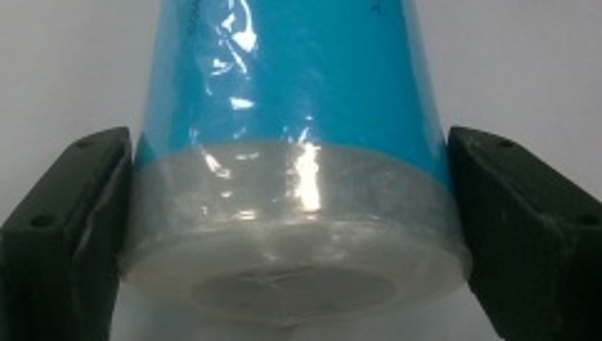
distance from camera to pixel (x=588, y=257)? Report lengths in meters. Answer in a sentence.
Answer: Measured from the camera, pixel (x=588, y=257) is 0.067 m away.
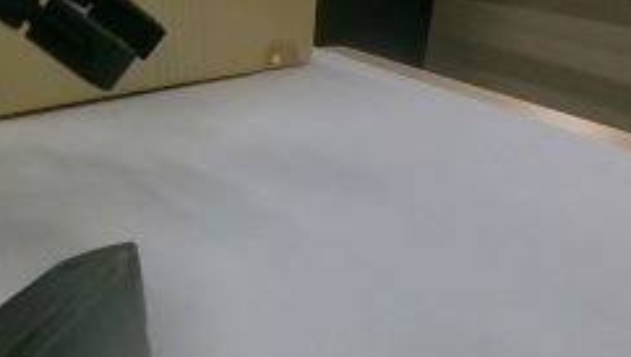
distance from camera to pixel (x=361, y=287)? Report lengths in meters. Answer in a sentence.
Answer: Measured from the camera, pixel (x=361, y=287) is 0.268 m away.
